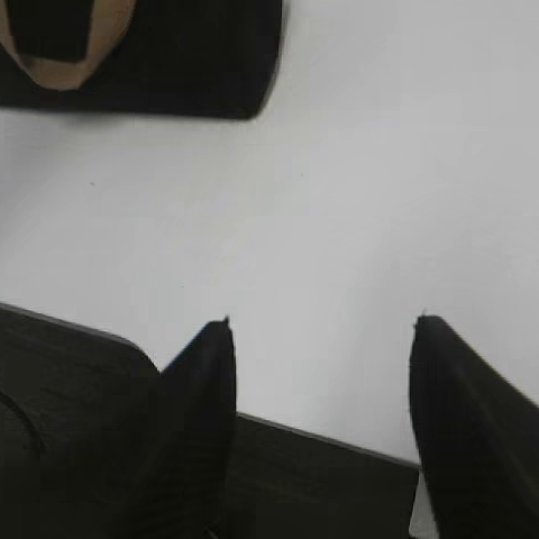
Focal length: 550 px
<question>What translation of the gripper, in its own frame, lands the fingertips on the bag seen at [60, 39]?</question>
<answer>left by 17.9 cm, then up by 4.6 cm, then forward by 31.9 cm</answer>
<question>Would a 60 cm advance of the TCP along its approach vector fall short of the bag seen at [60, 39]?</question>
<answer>nope</answer>
